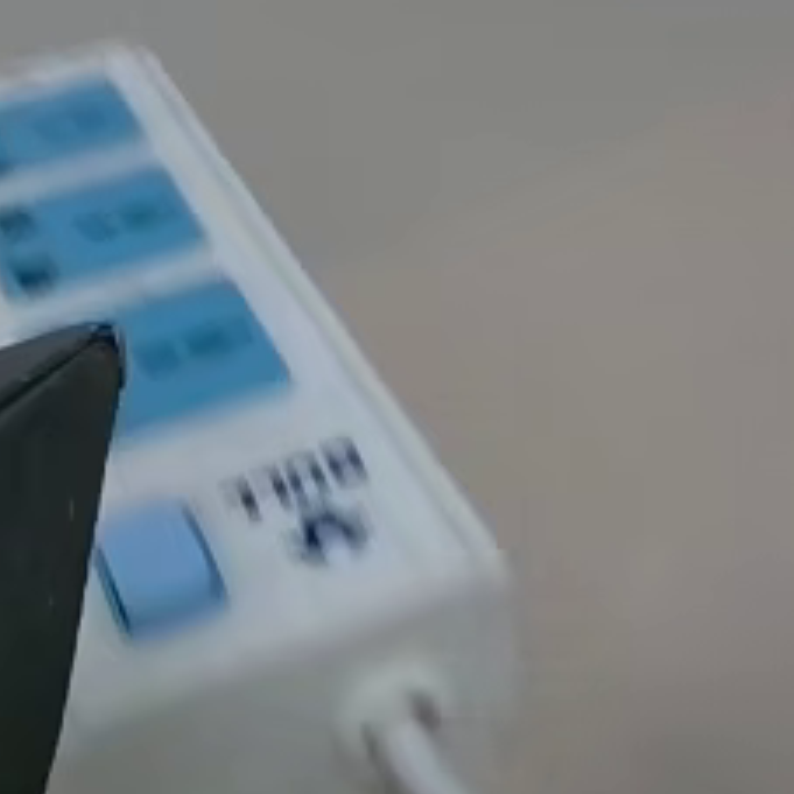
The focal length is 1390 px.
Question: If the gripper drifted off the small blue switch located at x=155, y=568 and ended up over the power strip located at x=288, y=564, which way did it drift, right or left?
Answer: right

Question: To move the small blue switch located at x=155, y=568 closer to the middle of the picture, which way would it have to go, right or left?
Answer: right

